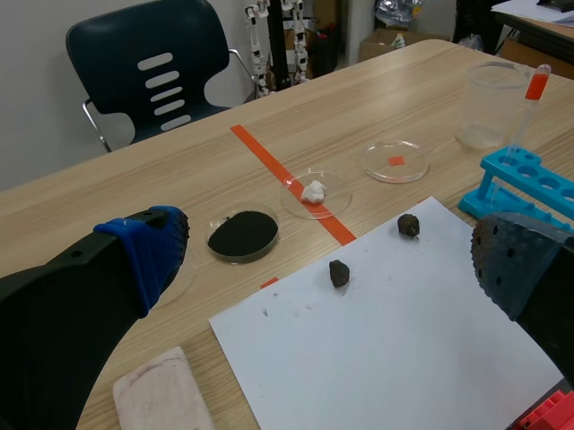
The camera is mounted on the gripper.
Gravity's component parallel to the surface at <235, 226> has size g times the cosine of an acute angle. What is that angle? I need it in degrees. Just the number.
87
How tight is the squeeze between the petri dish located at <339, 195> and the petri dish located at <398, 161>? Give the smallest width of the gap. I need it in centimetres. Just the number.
3.6
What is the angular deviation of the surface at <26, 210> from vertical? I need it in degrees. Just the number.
90
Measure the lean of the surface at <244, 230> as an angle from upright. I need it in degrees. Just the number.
87
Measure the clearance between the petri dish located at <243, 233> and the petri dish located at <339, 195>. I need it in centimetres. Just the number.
1.9
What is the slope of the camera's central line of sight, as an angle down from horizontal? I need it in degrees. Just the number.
44
